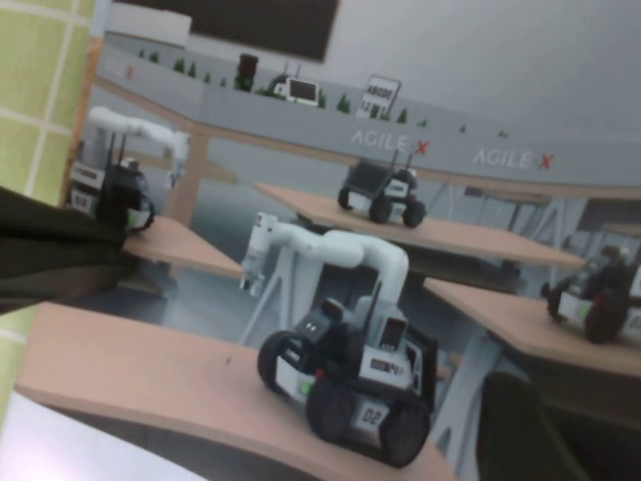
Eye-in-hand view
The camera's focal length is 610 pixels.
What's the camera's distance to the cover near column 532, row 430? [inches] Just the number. 3.6
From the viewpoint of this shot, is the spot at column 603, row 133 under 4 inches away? Nope
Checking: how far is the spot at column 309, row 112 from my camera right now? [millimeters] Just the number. 191
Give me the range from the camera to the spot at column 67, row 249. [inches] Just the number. 7.2
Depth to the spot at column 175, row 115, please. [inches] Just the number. 8.0
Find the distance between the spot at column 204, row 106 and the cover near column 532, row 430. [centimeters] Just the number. 14.9
